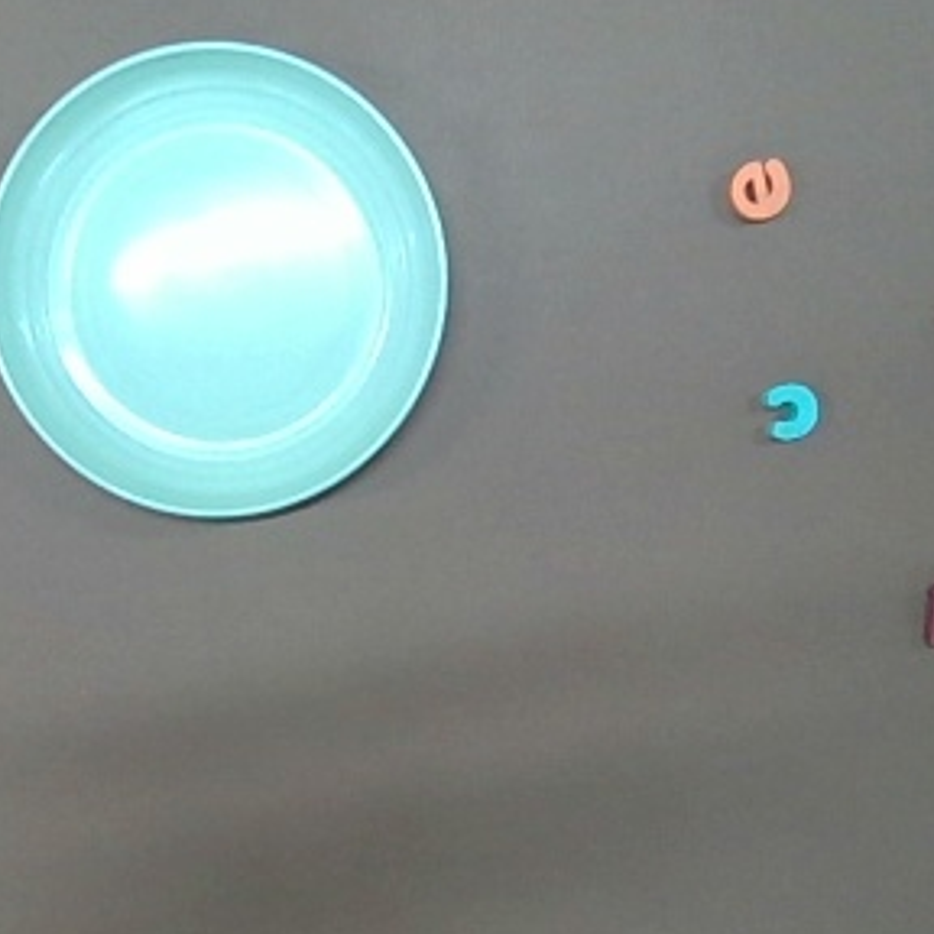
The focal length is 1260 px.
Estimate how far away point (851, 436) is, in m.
0.556
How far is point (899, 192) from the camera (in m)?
0.544
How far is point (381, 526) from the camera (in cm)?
56.6
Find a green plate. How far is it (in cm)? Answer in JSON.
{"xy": [215, 283], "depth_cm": 54.7}
